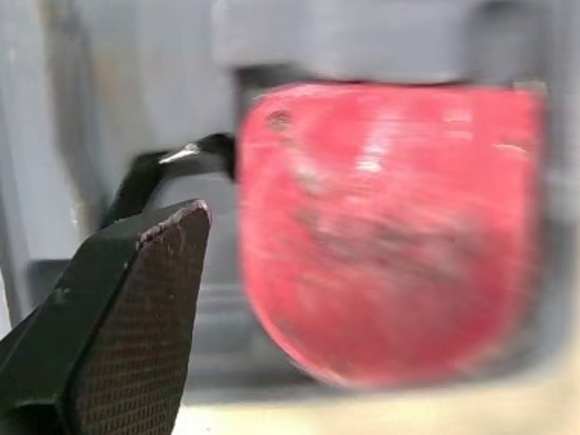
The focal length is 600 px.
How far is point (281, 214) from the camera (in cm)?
10.8
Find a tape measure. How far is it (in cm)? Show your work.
Pixel: (388, 231)
Endpoints: (383, 387), (392, 84)
Span in pixels = √((392 - 383)² + (387 - 84)²) = 303 px
True span ≈ 5.6 cm
Depth = focal length · true span / span in pixels = 600 · 5.6 / 303 = 11.1 cm
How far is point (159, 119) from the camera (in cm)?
12.1
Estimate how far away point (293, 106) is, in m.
0.11
